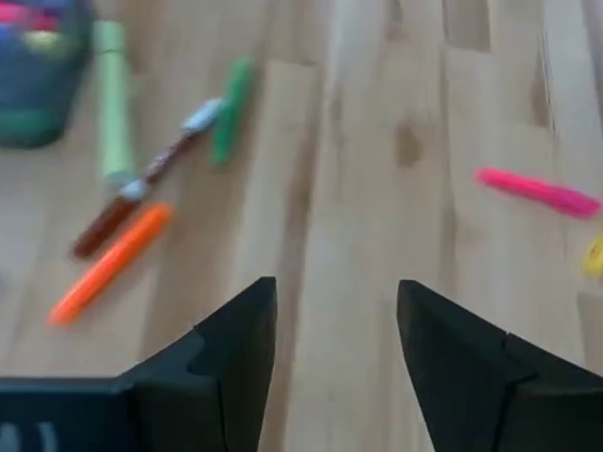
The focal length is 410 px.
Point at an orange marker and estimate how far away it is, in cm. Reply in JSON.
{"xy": [131, 244], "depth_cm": 24.2}
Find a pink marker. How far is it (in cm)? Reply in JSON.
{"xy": [577, 205], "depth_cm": 28.4}
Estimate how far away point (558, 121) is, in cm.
31.4
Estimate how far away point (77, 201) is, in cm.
25.4
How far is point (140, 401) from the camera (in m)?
0.034
